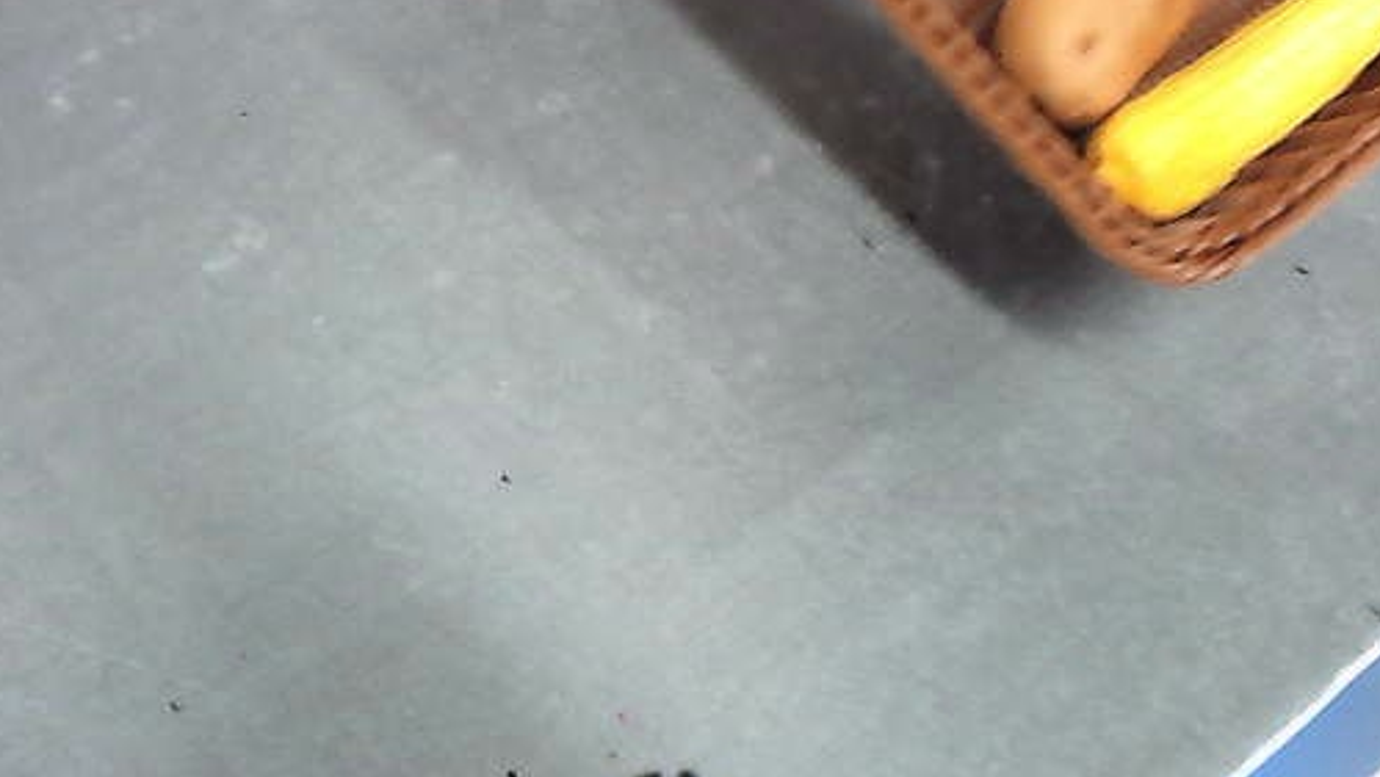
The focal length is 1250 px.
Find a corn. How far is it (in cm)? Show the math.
Pixel: (1176, 142)
Edges: (1225, 39), (1287, 134)
Span in pixels = √((1287 - 1225)² + (134 - 39)²) = 113 px
True span ≈ 4.0 cm
Depth = focal length · true span / span in pixels = 1250 · 4.0 / 113 = 44.2 cm
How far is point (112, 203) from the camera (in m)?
0.556
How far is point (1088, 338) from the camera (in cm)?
50.8
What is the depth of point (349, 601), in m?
0.462
